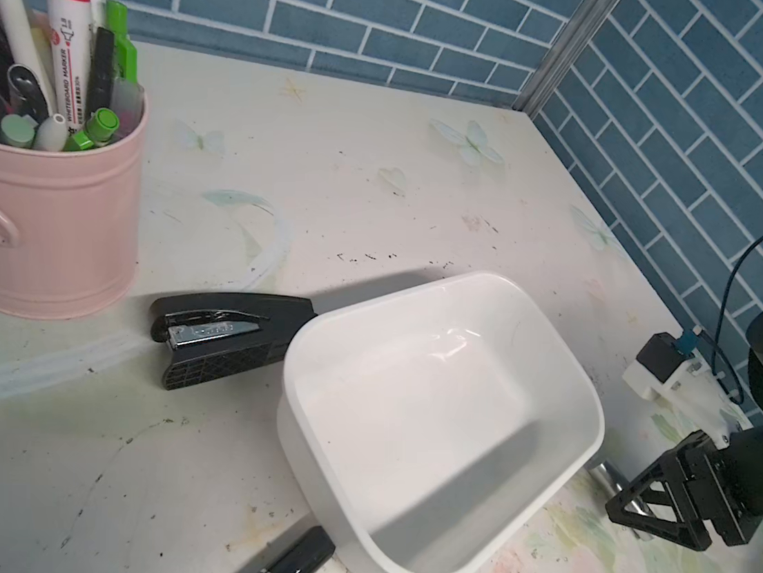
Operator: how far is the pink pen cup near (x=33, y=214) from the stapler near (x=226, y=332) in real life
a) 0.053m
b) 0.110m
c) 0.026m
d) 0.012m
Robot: b) 0.110m
